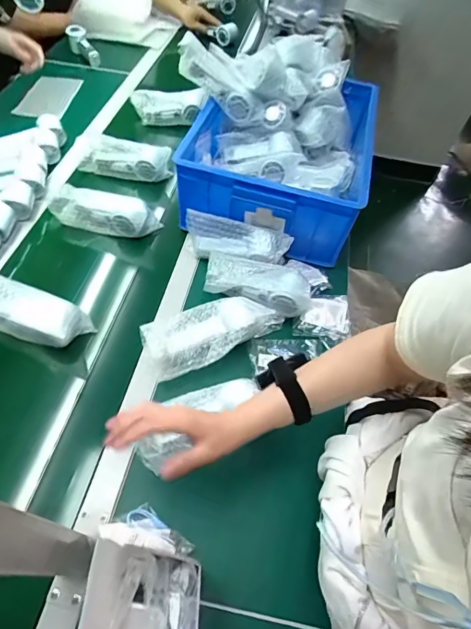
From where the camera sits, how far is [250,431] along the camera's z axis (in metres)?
0.41

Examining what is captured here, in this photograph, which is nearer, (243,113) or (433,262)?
(243,113)

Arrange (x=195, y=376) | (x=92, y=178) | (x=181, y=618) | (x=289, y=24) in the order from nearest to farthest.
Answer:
(x=181, y=618) < (x=195, y=376) < (x=92, y=178) < (x=289, y=24)

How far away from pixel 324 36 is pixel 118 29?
66.9 centimetres

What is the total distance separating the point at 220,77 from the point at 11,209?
0.48 metres

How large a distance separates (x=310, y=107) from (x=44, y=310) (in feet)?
2.16

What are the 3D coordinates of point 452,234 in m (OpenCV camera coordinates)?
(1.083, -0.401, 1.884)

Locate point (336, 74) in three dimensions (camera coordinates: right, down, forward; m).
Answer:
(0.211, -0.498, 0.783)

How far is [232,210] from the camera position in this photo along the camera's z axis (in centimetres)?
71.8

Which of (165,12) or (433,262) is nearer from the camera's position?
(165,12)

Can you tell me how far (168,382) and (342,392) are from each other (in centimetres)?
26.0

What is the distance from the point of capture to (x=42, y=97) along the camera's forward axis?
1119mm

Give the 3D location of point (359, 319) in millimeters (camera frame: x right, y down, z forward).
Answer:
(389, 14, 1189)

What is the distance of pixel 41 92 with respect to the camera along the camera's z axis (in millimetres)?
1109

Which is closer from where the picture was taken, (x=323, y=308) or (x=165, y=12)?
(x=323, y=308)

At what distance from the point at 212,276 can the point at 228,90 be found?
1.310 feet

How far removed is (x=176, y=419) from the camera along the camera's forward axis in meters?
0.38

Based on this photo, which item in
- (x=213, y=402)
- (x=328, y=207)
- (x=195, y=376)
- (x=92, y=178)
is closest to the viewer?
(x=213, y=402)

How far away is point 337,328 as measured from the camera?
662 millimetres

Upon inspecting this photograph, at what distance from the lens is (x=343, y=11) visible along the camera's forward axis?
128.6cm

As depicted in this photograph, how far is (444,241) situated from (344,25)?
1.10m

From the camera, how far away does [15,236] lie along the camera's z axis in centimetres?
72.3

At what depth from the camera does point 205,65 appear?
29.29 inches
